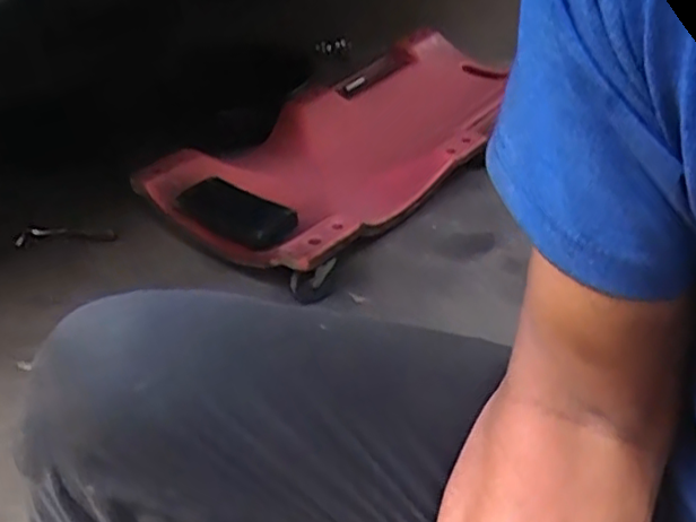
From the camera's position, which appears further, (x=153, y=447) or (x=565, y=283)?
(x=153, y=447)

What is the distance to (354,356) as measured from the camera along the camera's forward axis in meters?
0.384

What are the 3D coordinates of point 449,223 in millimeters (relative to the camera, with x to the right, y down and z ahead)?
(173, -65, 1224)

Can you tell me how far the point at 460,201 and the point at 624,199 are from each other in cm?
99.9

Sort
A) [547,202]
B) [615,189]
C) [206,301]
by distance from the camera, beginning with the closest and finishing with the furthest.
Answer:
[615,189]
[547,202]
[206,301]

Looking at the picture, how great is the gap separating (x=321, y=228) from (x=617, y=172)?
32.73 inches

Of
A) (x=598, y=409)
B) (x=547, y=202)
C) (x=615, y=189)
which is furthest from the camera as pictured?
(x=598, y=409)

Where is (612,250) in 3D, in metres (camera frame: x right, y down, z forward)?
(0.102, -0.004, 0.275)

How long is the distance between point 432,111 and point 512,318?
56.5 cm

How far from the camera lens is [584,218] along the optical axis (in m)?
0.277

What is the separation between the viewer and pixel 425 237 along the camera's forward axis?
120.8 cm

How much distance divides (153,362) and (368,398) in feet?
0.362

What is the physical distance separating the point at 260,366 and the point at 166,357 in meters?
0.046

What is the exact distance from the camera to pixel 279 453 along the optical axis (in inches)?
13.54

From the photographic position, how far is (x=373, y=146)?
1.351 metres

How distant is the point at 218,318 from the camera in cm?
36.8

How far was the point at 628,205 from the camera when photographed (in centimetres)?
26.5

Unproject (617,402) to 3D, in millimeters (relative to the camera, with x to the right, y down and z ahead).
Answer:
(121, 64, 321)

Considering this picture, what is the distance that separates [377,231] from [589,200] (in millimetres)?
921

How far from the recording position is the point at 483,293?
113.5 centimetres

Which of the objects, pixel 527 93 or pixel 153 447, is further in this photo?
pixel 153 447

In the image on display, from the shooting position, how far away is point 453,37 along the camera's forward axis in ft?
5.524

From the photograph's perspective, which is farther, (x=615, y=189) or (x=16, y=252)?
(x=16, y=252)
